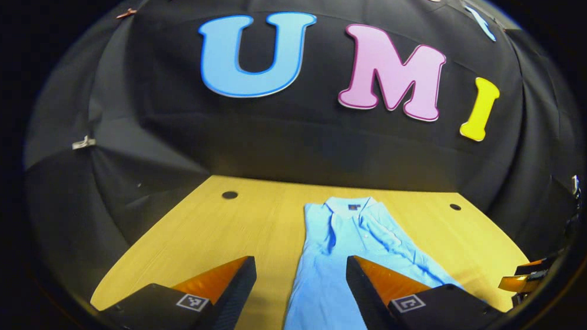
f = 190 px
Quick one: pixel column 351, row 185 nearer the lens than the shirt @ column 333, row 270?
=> nope
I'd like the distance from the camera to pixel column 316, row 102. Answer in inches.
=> It's roughly 19.5 inches from the lens.
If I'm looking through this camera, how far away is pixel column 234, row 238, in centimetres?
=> Maybe 37.6 centimetres.
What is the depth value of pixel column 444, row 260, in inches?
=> I'd estimate 11.0 inches.
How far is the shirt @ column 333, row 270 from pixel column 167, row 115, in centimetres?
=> Just about 66.6 centimetres.
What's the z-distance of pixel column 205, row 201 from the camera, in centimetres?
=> I'd estimate 51.5 centimetres.
